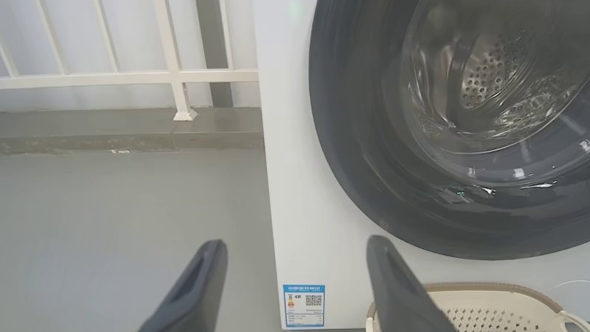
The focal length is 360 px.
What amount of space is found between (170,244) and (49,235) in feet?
0.939

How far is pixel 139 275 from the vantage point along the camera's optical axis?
0.742 m

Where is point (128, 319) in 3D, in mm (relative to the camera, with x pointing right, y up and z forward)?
(-299, -276, 645)

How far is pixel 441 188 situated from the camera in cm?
43.8

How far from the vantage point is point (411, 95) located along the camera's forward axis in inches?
16.62

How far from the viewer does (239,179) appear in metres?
1.024

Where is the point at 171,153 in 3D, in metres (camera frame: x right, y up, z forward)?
(-0.395, 0.039, 1.173)

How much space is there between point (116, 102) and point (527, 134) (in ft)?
3.811

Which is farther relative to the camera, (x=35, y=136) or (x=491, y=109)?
(x=35, y=136)

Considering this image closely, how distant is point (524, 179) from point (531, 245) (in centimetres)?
8.6

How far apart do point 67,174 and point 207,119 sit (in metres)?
0.433

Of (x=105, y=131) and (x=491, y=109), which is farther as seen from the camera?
(x=105, y=131)

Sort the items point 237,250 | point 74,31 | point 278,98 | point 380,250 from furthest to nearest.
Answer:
point 74,31 → point 237,250 → point 278,98 → point 380,250

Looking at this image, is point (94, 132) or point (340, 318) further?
point (94, 132)

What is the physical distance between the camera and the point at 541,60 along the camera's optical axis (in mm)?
424

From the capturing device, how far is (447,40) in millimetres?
412

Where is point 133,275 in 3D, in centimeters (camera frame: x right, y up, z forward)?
(-33.2, -22.6, 74.2)

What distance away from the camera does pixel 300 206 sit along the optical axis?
1.549 feet

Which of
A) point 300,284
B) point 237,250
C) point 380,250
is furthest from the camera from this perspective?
point 237,250

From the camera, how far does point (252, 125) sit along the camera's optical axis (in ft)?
3.637

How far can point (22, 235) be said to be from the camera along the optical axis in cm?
84.0

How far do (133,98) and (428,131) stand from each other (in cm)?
102.9

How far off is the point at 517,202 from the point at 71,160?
3.918 feet
